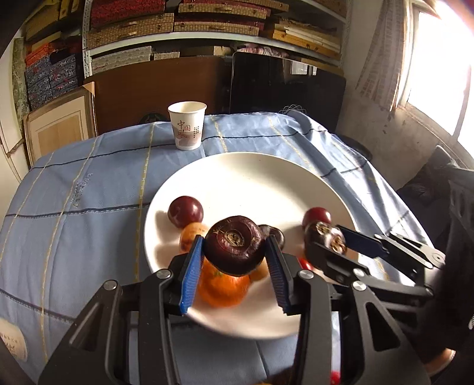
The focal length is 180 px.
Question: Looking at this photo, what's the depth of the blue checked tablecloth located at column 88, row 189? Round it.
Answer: It's about 24 cm away.

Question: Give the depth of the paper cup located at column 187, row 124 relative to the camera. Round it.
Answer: It's 30 cm away.

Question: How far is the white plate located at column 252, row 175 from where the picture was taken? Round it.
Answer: That's 29 cm.

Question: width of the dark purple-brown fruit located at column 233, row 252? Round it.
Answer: My estimate is 4 cm.

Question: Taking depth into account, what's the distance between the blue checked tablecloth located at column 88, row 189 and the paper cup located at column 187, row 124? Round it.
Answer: Best guess: 21 cm.

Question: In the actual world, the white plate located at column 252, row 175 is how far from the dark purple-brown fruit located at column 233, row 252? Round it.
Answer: Close to 19 cm.

